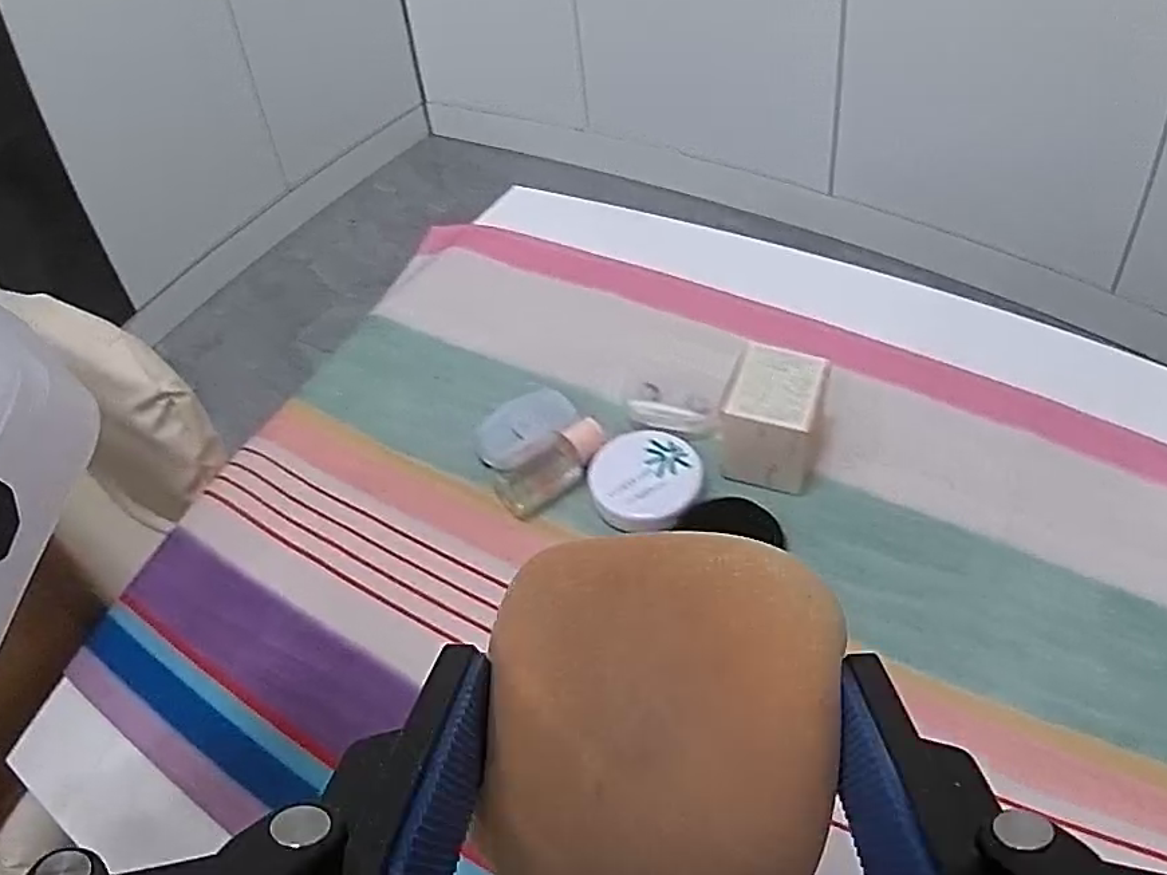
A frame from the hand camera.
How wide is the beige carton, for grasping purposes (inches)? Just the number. 1.8
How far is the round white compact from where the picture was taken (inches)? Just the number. 15.9
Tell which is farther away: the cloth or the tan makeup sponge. cloth
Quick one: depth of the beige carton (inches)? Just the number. 14.9
